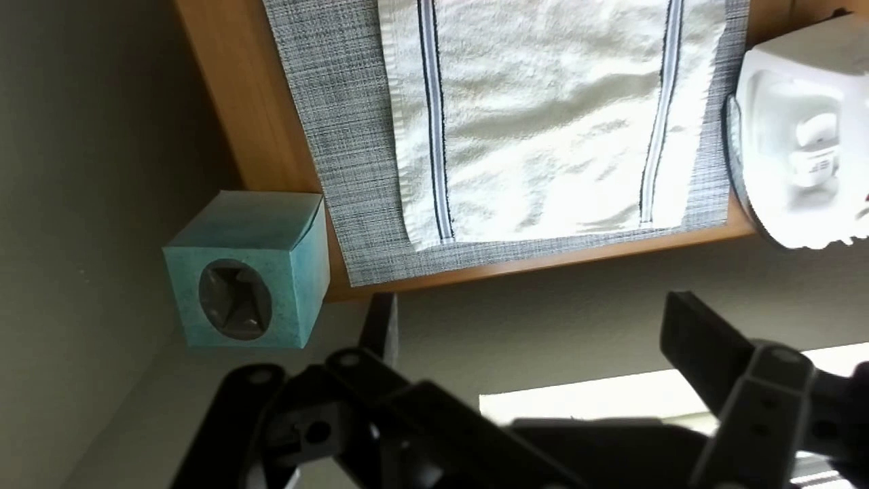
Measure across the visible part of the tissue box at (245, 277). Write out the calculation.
True size ≈ 16.1 cm
Opposite edges: (244, 345), (247, 191)
Size in the image = sqrt((247 - 244)^2 + (345 - 191)^2) = 154 px
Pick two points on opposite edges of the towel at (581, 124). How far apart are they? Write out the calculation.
True size ≈ 31.5 cm
Opposite edges: (393, 124), (700, 124)
Size in the image = 700 - 393 = 307 px
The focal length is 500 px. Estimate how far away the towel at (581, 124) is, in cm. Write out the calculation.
Distance from the camera = focal length * true size / size in the image = 500 * 31.5 / 307 = 51.3 cm
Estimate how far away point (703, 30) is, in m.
0.47
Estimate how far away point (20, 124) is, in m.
0.56
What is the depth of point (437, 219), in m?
0.55
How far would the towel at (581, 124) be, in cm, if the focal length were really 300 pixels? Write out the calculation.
Distance from the camera = focal length * true size / size in the image = 300 * 31.5 / 307 = 30.8 cm
